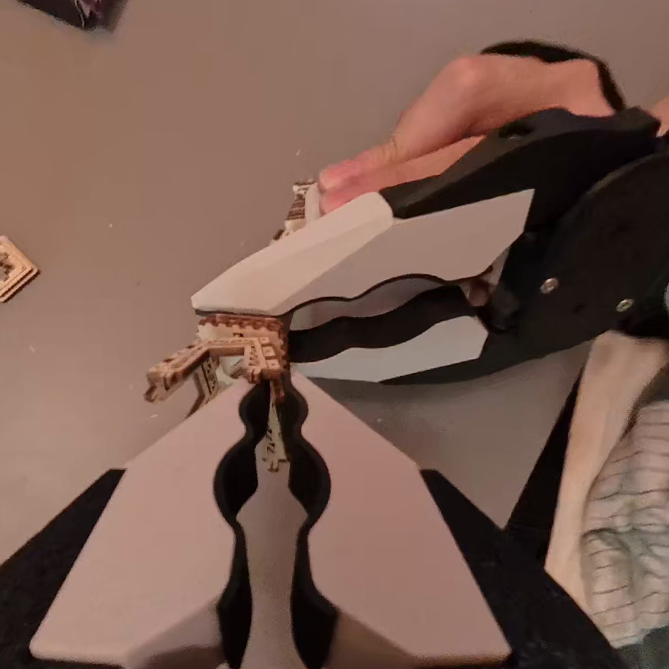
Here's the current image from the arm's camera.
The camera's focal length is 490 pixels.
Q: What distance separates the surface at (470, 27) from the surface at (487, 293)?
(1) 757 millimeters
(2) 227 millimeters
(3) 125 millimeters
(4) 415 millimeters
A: 2
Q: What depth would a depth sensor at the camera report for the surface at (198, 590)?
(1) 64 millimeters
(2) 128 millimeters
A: 1
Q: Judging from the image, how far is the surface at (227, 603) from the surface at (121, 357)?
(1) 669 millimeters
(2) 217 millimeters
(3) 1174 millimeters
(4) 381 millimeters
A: 2
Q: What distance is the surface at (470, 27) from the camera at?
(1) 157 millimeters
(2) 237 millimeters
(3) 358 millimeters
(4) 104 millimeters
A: 3
